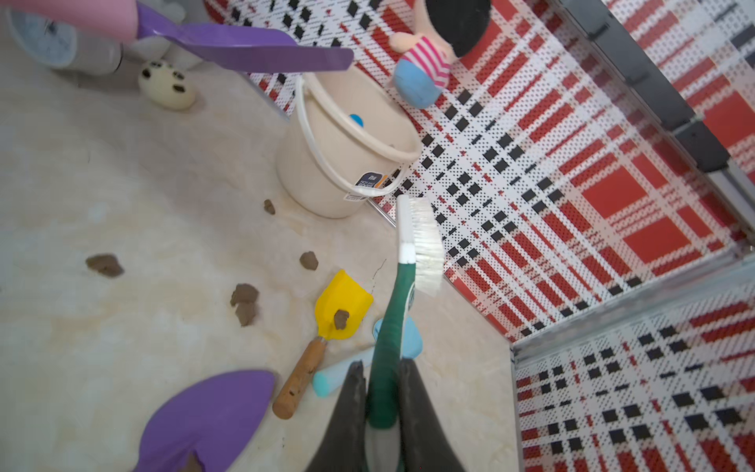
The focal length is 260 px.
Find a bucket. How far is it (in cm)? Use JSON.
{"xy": [336, 159], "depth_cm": 37.1}
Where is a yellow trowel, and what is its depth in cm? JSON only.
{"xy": [344, 302], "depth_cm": 39.0}
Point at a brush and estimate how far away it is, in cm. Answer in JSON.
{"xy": [420, 244], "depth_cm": 16.2}
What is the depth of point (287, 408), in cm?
25.6
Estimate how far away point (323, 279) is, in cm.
40.6
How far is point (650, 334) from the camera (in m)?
0.49
